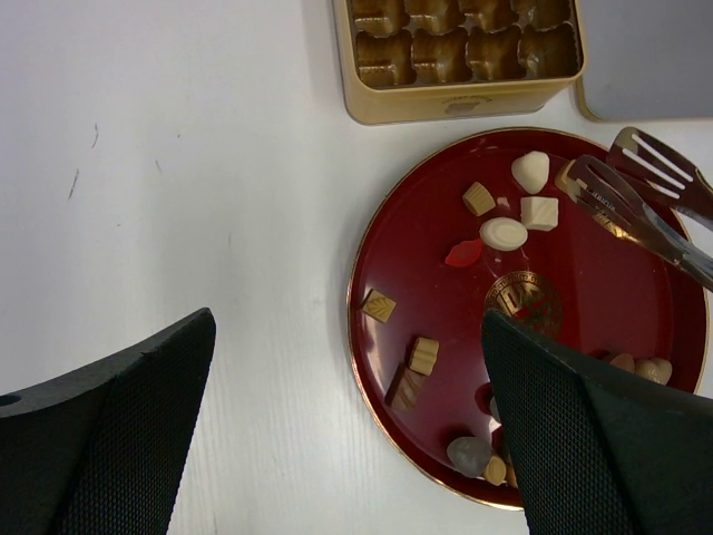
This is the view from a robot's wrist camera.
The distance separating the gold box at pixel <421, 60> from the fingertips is 28.6 cm.
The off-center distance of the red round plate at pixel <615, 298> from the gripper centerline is 22.7 cm to the right.
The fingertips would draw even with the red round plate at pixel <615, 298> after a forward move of 13.8 cm.
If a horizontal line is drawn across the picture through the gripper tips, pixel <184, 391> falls below it.
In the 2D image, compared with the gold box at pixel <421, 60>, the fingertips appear lower.
